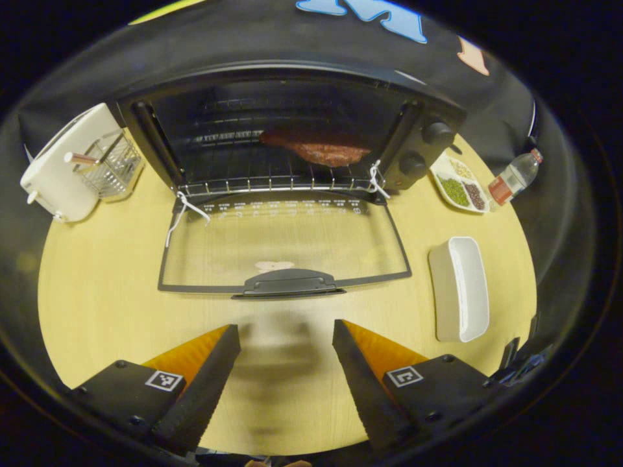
Camera distance of the point at (218,281)? Answer in a sentence. The distance between the camera and the point at (218,281) comes out to 21.2cm.
Can you tell how far the oven door at (285,250) is from the camera? Answer in a sentence. The z-distance from the camera to the oven door at (285,250) is 24.6cm.
The point at (183,301) is how far from the camera? Tell me briefly. The camera is separated from the point at (183,301) by 19.7cm.
Measure how far the point at (218,281) and the oven door at (285,250) are from each other. Answer in a sentence. The point at (218,281) and the oven door at (285,250) sit about 9.0cm from each other.
the depth at the point at (128,231)? Answer in a sentence. The range from the camera to the point at (128,231) is 22.9cm.
How far back from the lens is the point at (284,184)? Answer in a sentence. The point at (284,184) has a depth from the camera of 25.5cm.
